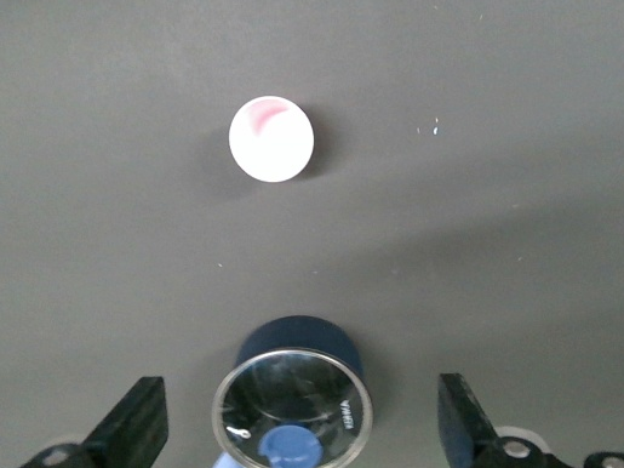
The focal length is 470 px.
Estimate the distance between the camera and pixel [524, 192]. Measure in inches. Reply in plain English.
From where the picture was taken, pixel [524, 192] is about 20.1 inches away.
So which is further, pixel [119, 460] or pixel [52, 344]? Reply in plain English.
Of the pair pixel [119, 460] and pixel [52, 344], the one farther out is pixel [52, 344].
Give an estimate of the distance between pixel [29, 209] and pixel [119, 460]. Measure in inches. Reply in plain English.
The 3D distance between pixel [29, 209] and pixel [119, 460] comes to 19.4 inches.
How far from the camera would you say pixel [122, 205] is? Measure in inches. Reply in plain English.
The distance between the camera and pixel [122, 205] comes out to 20.7 inches.
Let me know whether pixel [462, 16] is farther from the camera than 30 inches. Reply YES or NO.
NO.
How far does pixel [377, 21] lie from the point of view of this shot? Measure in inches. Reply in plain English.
The distance between the camera and pixel [377, 21] comes out to 18.2 inches.
